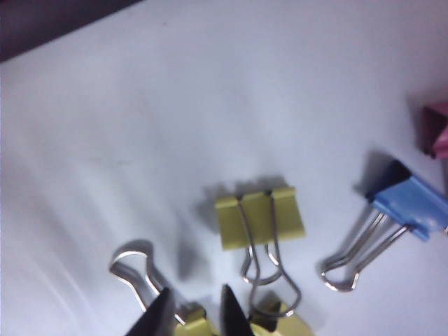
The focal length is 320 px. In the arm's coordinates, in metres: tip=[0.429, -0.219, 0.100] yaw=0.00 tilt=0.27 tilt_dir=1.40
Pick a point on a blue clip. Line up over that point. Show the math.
Blue clip: pixel (413, 207)
Where the gripper would land: (200, 273)
Error right in the picture ≈ 0.065 m
Error up in the picture ≈ 0.026 m
Picture right, in the arm's axes = (cos(yaw), sin(yaw)) = (cos(0.00), sin(0.00)) = (1.000, 0.000)
Picture up, in the arm's axes = (-sin(yaw), cos(yaw)) = (0.000, 1.000)
Move = error right * picture right + error up * picture up = 0.065 * (1.000, 0.000) + 0.026 * (0.000, 1.000) = (0.065, 0.026) m
Target = tip + move = (0.429, -0.219) + (0.065, 0.026) = (0.494, -0.193) m
Length of the move = sqrt(0.065^2 + 0.026^2) = 0.070 m
Already lined up (within 0.02 m)? 0.070 >= 0.02, so no
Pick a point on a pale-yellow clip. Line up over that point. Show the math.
Pale-yellow clip: pixel (193, 323)
Where the gripper would land: (200, 273)
Error right in the picture ≈ -0.002 m
Error up in the picture ≈ -0.019 m
Picture right, in the arm's axes = (cos(yaw), sin(yaw)) = (cos(0.00), sin(0.00)) = (1.000, 0.000)
Picture up, in the arm's axes = (-sin(yaw), cos(yaw)) = (0.000, 1.000)
Move = error right * picture right + error up * picture up = -0.002 * (1.000, 0.000) + (-0.019) * (0.000, 1.000) = (-0.002, -0.019) m
Target = tip + move = (0.429, -0.219) + (-0.002, -0.019) = (0.427, -0.238) m
Length of the move = sqrt((-0.002)^2 + (-0.019)^2) = 0.019 m
Already lined up (within 0.02 m)? 0.019 < 0.02, so yes
